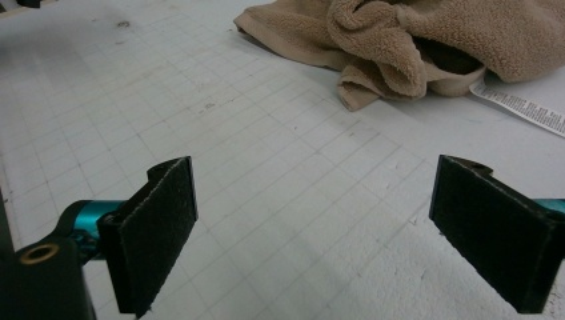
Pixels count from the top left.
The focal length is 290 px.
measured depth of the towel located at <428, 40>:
21.8 centimetres
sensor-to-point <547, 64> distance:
22.4 centimetres
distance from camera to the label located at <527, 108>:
22.8 centimetres
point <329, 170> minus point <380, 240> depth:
3.6 centimetres
